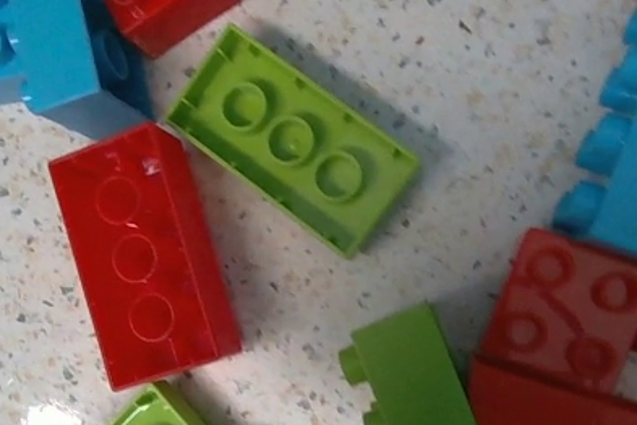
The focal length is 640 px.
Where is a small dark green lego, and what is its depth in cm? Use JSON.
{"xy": [412, 383], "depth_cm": 14.3}
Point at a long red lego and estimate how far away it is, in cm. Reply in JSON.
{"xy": [145, 253], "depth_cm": 16.5}
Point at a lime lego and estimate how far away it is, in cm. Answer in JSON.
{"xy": [290, 137], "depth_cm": 17.0}
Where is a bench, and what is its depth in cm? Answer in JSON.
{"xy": [477, 10], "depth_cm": 16.9}
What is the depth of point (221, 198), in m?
0.18
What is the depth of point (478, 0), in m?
0.17
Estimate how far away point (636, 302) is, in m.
0.14
